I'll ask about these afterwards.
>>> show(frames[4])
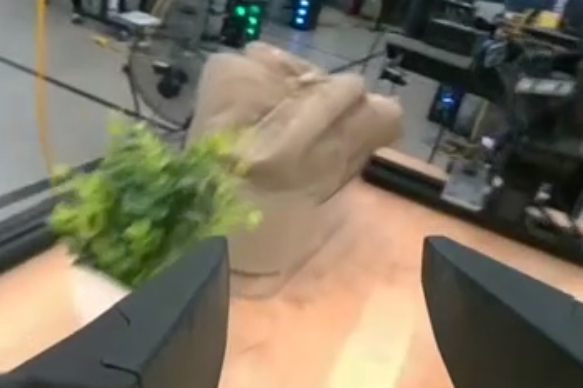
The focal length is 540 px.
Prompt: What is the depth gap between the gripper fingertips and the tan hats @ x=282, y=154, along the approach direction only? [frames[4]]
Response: 349 mm.

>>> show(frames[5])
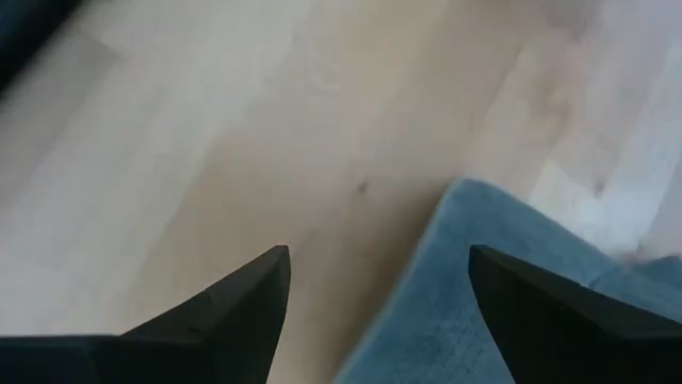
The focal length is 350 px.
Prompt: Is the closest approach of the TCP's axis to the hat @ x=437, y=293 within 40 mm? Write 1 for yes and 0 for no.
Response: 0

